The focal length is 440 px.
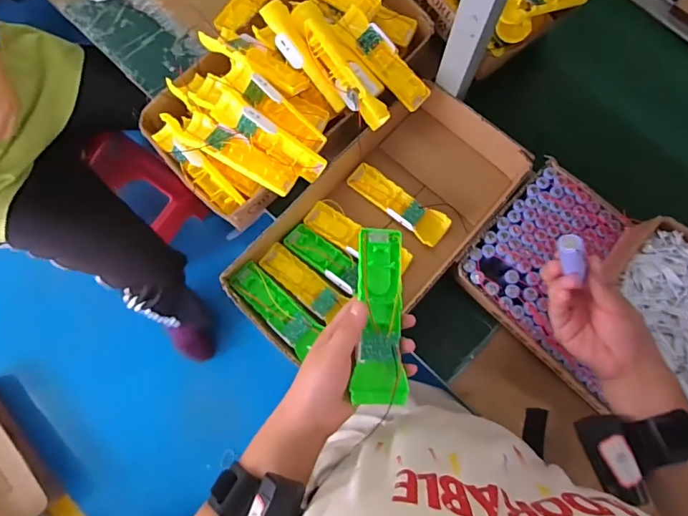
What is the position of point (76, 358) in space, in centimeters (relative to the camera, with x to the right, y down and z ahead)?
(-81.2, 30.6, 141.0)

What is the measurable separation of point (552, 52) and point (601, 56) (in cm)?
9.6

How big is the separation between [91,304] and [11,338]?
219 millimetres

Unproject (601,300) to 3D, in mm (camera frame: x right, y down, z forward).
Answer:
(225, 37, 380)

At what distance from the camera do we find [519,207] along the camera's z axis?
596 mm

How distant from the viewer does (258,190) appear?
0.617m

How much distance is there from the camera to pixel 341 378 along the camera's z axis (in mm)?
389

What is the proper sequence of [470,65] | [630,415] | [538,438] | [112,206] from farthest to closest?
1. [112,206]
2. [470,65]
3. [538,438]
4. [630,415]

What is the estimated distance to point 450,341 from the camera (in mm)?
634

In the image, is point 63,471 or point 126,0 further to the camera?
point 63,471

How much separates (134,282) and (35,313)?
75.3 centimetres

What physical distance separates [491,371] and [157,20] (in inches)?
30.77

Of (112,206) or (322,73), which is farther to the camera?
(112,206)

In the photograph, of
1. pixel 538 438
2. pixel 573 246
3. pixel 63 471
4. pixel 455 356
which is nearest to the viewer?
pixel 573 246

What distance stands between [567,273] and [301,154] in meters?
0.366

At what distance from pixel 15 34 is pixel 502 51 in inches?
34.16

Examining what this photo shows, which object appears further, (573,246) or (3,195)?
(3,195)

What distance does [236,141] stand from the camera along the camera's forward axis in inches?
23.27

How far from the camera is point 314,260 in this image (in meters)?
0.632

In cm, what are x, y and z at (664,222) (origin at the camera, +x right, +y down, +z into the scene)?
(39.0, -4.3, 52.1)

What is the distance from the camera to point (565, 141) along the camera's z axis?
3.213 ft

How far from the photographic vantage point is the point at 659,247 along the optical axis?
52.0cm

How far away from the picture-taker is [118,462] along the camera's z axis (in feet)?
4.440
